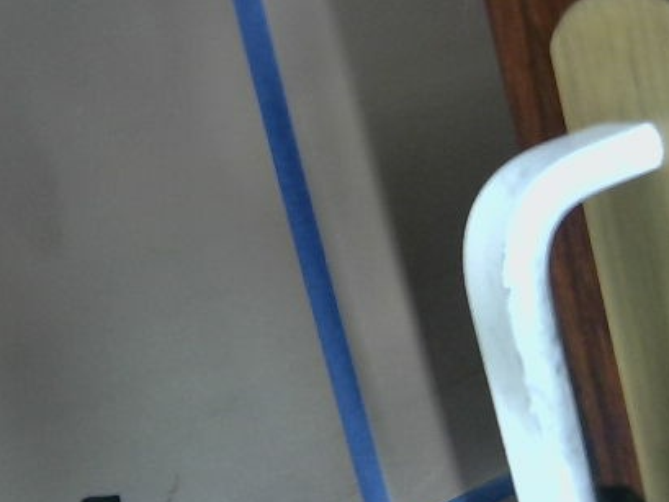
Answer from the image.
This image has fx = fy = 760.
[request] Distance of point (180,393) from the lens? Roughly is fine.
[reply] 25 cm
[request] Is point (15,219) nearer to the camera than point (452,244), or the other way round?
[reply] point (15,219)
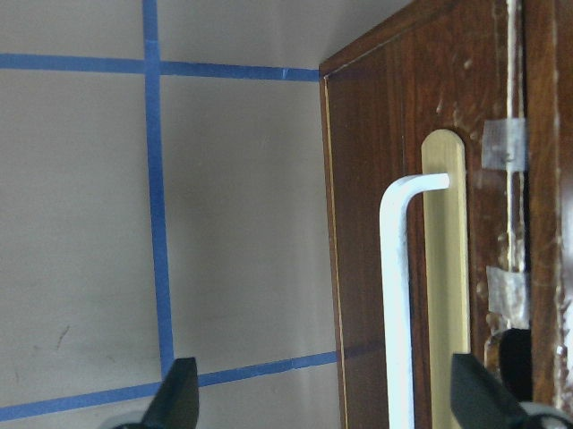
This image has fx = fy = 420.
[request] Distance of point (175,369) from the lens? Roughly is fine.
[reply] 14 cm
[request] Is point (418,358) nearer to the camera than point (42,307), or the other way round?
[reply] point (418,358)
